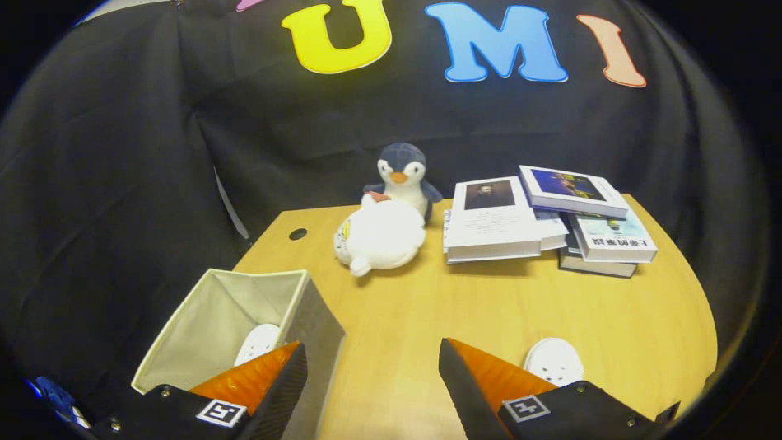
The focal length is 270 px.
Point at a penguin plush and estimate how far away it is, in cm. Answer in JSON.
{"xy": [402, 159], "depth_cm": 52.5}
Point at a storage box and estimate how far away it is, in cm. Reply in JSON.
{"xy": [237, 301], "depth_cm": 40.2}
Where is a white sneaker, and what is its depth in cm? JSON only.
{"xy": [551, 359], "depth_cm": 25.4}
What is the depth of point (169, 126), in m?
0.666
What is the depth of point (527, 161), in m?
0.664
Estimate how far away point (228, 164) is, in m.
0.886
